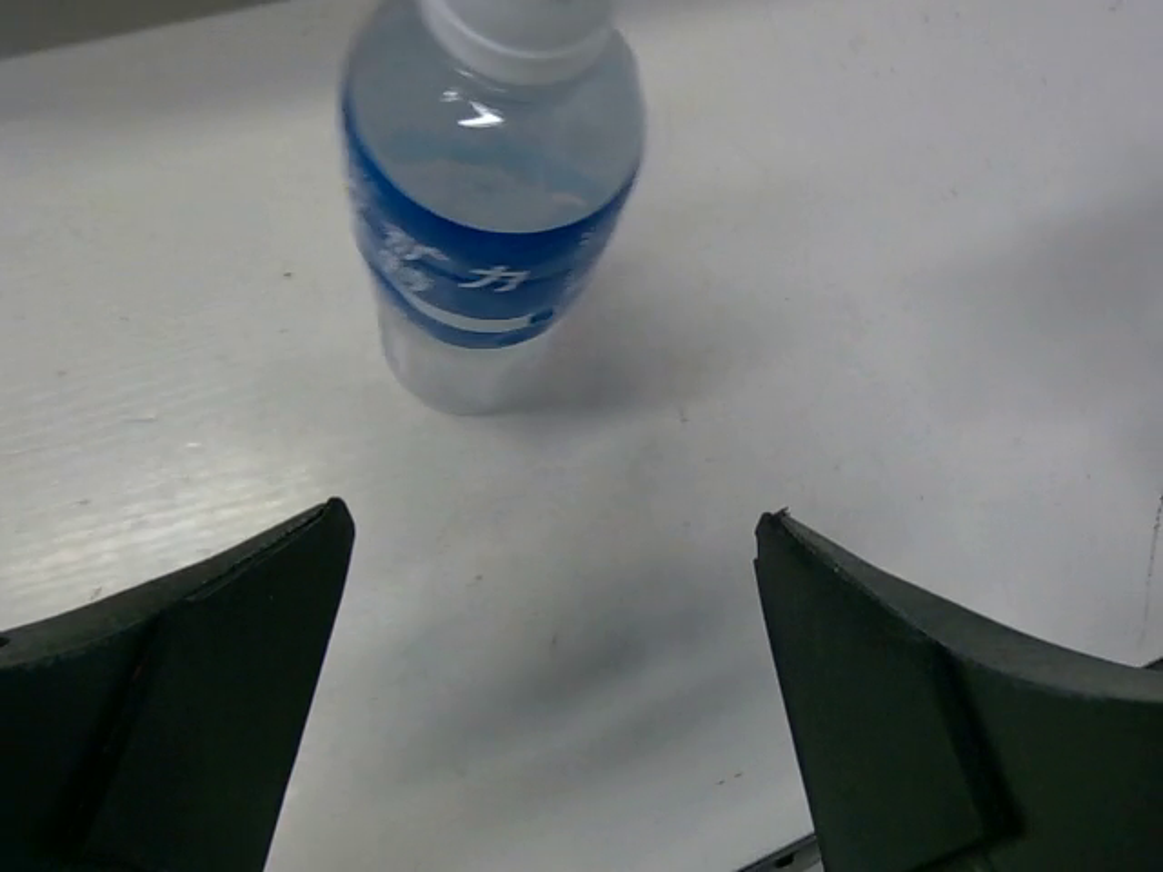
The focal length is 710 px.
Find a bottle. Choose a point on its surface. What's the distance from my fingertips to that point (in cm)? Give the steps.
Where the fingertips would meet: at (550, 525), depth ~ 14.9 cm
Bottle: at (493, 202), depth ~ 13.0 cm
Forward = object depth - fingertip depth = 13.0 - 14.9 = -1.9 cm
Right of the fingertips ~ -1.0 cm
Down from the fingertips ~ -6.1 cm
Total distance = sqrt(forward**2 + right**2 + down**2) = sqrt((-1.9)**2 + (-1.0)**2 + (-6.1)**2) = 6.5 cm
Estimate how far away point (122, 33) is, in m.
0.284
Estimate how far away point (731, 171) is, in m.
0.333
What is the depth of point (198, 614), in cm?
9.2
